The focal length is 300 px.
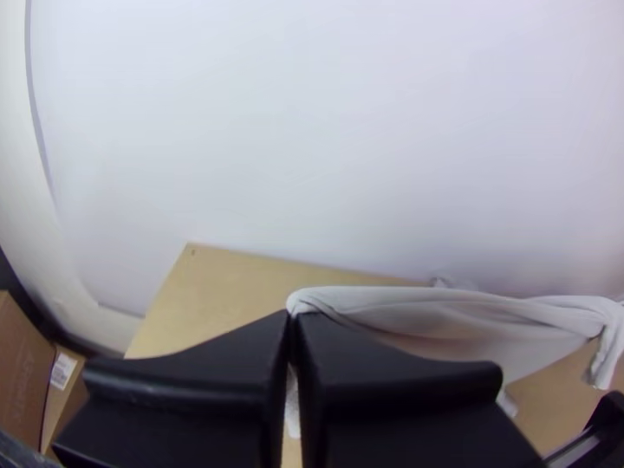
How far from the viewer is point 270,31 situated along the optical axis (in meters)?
0.349

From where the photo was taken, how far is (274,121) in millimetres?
432

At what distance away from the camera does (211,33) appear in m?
0.348

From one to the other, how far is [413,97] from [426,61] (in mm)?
62

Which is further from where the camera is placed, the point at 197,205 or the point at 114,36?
the point at 197,205

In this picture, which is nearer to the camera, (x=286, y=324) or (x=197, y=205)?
(x=286, y=324)

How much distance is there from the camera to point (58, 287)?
0.763 metres

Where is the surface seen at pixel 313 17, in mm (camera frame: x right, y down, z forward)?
(7, -299, 335)

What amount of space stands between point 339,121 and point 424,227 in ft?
0.827

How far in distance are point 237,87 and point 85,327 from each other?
1.116 meters

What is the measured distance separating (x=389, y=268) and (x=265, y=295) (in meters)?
0.258

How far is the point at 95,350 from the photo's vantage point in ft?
3.390

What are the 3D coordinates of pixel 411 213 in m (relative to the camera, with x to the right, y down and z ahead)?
(0.178, -0.037, 0.518)

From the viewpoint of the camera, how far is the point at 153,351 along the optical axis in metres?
0.374

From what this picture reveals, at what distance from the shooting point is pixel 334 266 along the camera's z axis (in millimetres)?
600

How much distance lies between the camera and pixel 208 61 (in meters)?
0.375

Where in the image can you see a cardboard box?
(4,367)

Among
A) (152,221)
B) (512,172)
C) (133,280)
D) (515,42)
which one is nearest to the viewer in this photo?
(515,42)
